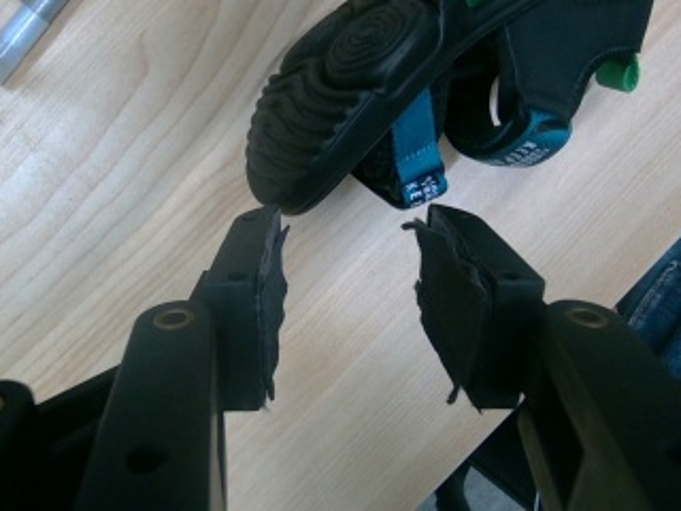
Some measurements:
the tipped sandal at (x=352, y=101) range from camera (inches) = 5.6
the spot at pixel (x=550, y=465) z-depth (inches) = 2.8
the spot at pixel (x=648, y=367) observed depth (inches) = 2.6
